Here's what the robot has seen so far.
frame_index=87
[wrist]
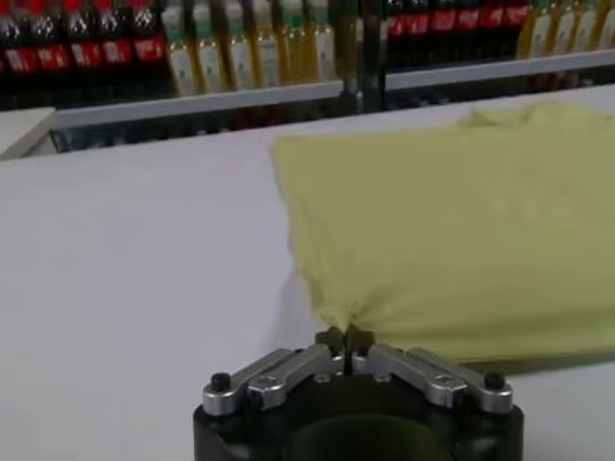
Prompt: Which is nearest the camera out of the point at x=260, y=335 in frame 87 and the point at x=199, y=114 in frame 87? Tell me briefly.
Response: the point at x=260, y=335 in frame 87

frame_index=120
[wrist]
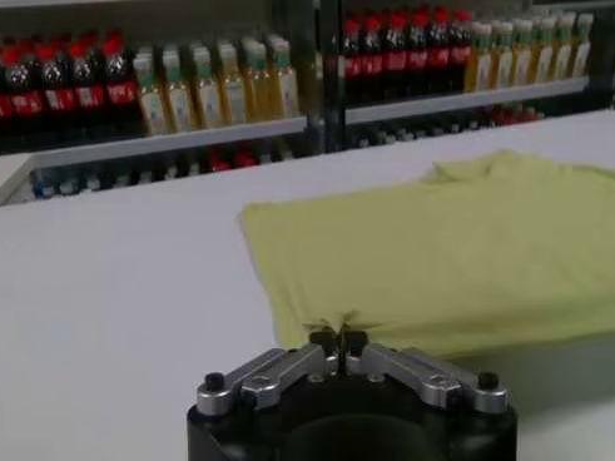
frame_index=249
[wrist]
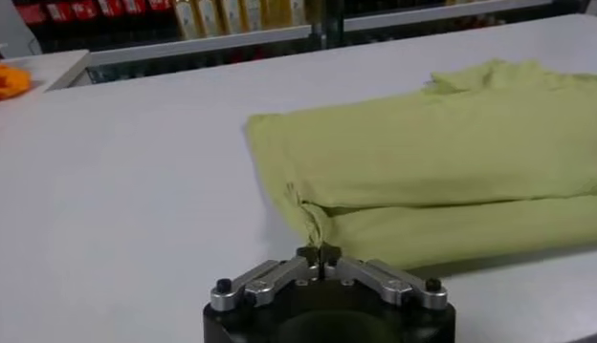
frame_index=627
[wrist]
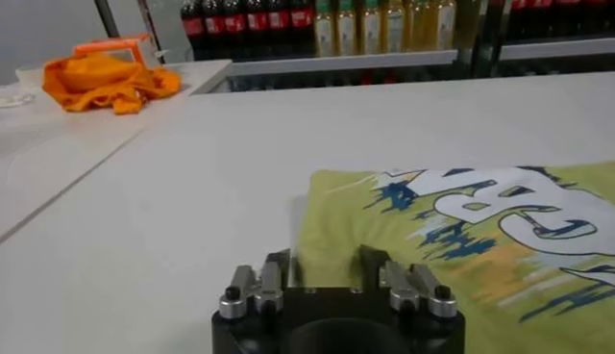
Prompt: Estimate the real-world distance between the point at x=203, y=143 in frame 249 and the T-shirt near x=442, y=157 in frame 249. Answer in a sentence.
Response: It's about 11.1 inches.

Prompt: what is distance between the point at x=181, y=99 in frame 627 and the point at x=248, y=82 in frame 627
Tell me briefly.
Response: Around 28.2 inches.

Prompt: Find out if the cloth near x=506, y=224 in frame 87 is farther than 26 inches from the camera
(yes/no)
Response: No

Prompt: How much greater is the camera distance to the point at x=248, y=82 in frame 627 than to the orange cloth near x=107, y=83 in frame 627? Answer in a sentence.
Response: Depth difference is 25.5 inches.

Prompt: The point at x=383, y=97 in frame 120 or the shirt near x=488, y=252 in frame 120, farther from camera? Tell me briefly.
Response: the point at x=383, y=97 in frame 120

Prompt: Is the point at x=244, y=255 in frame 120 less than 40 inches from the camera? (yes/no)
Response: Yes

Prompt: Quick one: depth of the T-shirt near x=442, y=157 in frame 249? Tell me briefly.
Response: 12.9 inches, roughly.

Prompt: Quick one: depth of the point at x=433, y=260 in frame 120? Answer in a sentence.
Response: It's 16.7 inches away.

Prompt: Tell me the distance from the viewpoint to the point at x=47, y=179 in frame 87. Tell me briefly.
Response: Somewhere near 20.3 inches.

